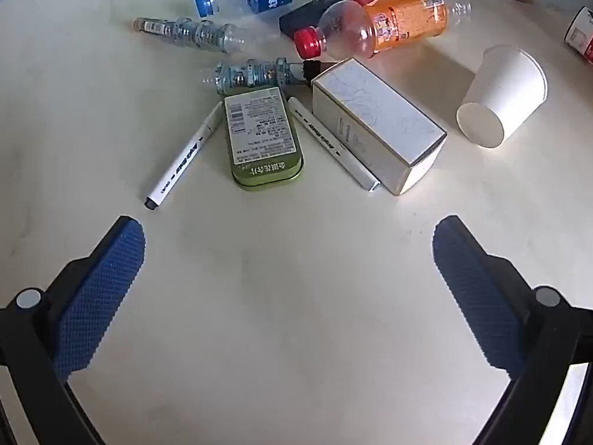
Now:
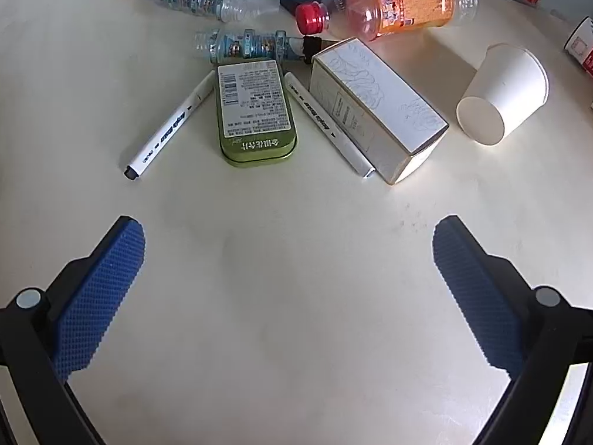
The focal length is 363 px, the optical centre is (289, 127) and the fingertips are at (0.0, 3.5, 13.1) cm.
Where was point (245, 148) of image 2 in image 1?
[254, 173]
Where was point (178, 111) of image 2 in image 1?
[190, 143]
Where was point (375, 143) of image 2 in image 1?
[376, 157]
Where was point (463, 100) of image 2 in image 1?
[462, 105]
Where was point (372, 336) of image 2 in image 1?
[384, 341]
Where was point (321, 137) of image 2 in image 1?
[327, 156]
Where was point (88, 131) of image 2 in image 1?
[108, 167]
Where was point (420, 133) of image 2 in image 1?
[419, 144]
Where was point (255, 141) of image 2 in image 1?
[263, 166]
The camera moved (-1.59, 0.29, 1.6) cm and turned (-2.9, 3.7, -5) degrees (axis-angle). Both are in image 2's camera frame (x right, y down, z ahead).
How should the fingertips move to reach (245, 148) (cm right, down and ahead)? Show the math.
Same point in image 1: (254, 173)
Lens distortion: small
Corrected for the turn = (254, 173) rotated by (2.9, -3.7, 5) degrees = (227, 151)
Shift in x = 227 - 245 = -18 px
Pixels from centre = 227 - 289 = -62 px
Depth = (focal length * move right - pixels from centre * move ahead) / shift = (363 * (-1.59) - (-62) * 1.6) / (-18) = (-577.17 - (-99.2)) / (-18) = -477.97 / (-18) = 26.6 cm
Right of the camera = (x - centre x) * depth / focal length = (245 - 289) * 26.6 / 363 = -3.2 cm
Down from the camera = (y - centre y) * depth / focal length = (148 - 127) * 26.6 / 363 = 1.5 cm
Offset = (right, down, depth) - fingertips = (-3.2, 1.5, 26.6) - (0.0, 3.5, 13.1) = (-3.2, -2.0, 13.5) cm
Is that point where the fingertips would close? no
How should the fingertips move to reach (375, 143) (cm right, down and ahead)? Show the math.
Same point in image 1: (376, 157)
Lens distortion: small
Corrected for the turn = (376, 157) rotated by (2.9, -3.7, 5) degrees = (349, 145)
Shift in x = 349 - 375 = -26 px
Pixels from centre = 349 - 289 = 60 px
Depth = (focal length * move right - pixels from centre * move ahead) / shift = (363 * (-1.59) - 60 * 1.6) / (-26) = (-577.17 - 96) / (-26) = -673.17 / (-26) = 25.9 cm
Right of the camera ~ 6.3 cm
Down from the camera ~ 1.1 cm
Offset = (right, down, depth) - fingertips = (6.3, 1.1, 25.9) - (0.0, 3.5, 13.1) = (6.3, -2.4, 12.8) cm
Is that point where the fingertips would close? no
